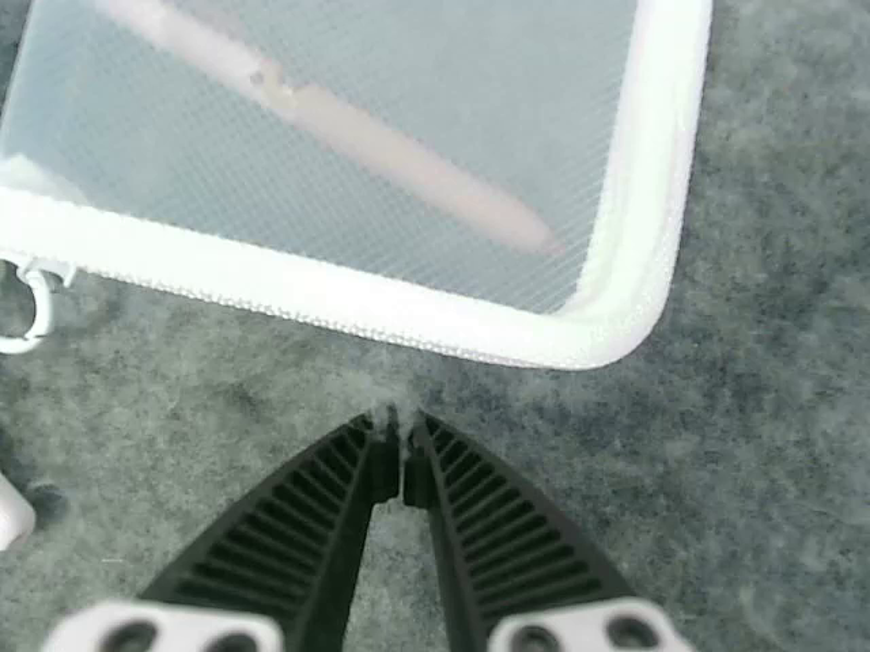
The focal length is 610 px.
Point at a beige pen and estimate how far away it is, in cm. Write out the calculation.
Location: (366, 135)
Opposite edges: (316, 139), (340, 98)
Apparent size = √((340 - 316)² + (139 - 98)²) = 48 px
Actual size ≈ 1.1 cm
Distance from the camera = focal length × actual size / apparent size = 610 × 1.1 / 48 = 14.0 cm
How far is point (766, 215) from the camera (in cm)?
14.2
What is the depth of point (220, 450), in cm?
13.9
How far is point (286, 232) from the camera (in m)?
0.143
